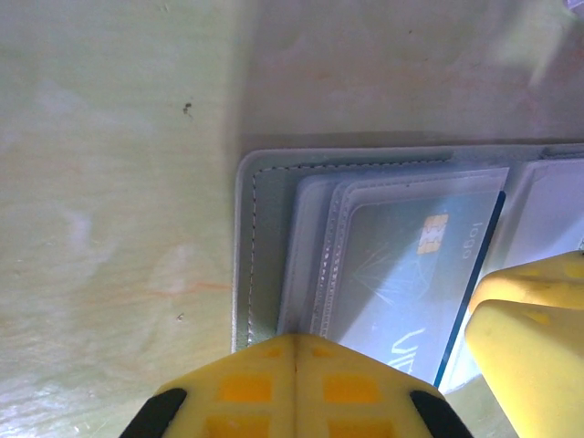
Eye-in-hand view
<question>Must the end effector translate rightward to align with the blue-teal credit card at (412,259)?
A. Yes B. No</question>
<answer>A</answer>
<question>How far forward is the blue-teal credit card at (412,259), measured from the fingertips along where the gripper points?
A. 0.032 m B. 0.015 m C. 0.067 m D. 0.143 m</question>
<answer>B</answer>
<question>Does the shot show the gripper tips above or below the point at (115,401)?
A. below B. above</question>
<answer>B</answer>
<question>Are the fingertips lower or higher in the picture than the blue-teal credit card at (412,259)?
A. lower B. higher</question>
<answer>A</answer>
